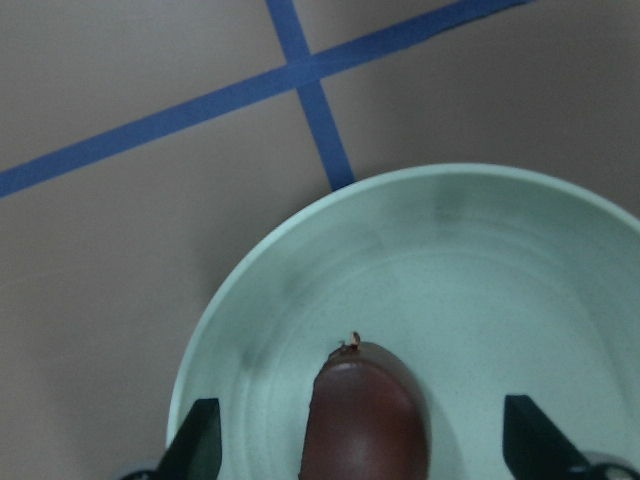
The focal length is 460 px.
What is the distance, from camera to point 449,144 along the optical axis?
17.9 centimetres

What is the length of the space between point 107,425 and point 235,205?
0.104 metres

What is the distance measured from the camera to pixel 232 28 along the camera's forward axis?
0.180 meters

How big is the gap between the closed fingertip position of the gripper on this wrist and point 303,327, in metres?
0.036

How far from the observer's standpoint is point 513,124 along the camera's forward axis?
0.582 ft

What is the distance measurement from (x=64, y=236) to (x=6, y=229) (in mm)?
24

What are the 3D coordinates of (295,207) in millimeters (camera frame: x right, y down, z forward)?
(-11, -12, 182)

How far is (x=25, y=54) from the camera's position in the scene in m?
0.184

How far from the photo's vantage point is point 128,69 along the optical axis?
18.2 centimetres

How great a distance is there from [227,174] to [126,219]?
4.5 cm

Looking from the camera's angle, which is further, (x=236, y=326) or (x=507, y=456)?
(x=236, y=326)

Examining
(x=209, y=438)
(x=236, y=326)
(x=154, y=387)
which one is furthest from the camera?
(x=154, y=387)

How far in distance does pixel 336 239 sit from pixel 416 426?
0.221 ft

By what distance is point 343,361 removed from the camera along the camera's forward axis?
0.147m

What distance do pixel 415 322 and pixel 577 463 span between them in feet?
0.245

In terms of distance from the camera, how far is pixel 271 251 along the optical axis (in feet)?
0.519

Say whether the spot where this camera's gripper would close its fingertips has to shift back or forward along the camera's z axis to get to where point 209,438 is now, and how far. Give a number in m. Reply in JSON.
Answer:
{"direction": "back", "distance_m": 0.028}

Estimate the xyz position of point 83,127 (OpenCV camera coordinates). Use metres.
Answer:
(-0.096, -0.045, 0.184)

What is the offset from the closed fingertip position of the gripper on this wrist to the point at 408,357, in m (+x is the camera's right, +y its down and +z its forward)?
(0.020, -0.013, 0.017)

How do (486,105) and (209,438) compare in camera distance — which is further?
(486,105)

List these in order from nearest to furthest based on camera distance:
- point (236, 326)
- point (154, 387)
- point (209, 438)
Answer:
point (209, 438) < point (236, 326) < point (154, 387)

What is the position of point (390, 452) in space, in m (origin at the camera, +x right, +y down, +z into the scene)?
(0.020, 0.065, 0.140)

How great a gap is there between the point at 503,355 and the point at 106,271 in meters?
0.159

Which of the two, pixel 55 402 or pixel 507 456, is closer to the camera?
pixel 507 456

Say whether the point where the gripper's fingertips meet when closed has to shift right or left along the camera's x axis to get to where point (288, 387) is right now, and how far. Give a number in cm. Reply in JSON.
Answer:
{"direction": "left", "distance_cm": 2.6}

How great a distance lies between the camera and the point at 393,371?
153 mm

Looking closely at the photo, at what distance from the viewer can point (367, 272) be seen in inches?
6.89
